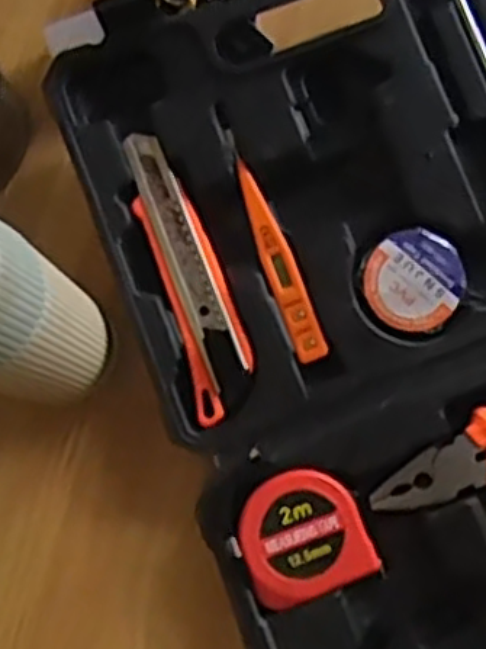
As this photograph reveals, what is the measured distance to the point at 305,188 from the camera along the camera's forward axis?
47.6 centimetres

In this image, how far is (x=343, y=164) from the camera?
476 mm

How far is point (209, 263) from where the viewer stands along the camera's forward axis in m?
0.475

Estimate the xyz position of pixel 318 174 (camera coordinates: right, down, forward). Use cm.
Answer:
(3.9, -7.8, 47.6)

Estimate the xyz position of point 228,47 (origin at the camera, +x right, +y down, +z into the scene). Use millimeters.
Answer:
(-8, -149, 488)

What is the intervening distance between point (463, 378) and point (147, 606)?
0.192 metres

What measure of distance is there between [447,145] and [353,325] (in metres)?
0.106

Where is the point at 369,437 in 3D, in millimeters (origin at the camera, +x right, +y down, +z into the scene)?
(62, 55, 462)

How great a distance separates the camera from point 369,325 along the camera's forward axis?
46.9cm

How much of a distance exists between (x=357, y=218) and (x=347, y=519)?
0.148 m

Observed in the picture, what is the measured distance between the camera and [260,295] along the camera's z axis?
0.474 metres

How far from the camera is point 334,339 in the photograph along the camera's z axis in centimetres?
46.9

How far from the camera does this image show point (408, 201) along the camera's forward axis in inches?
18.56

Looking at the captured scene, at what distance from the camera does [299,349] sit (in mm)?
469

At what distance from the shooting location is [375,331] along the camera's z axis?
1.538 ft

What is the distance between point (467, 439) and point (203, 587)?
0.149 meters

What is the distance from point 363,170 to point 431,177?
36 mm

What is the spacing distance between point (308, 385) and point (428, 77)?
172 mm
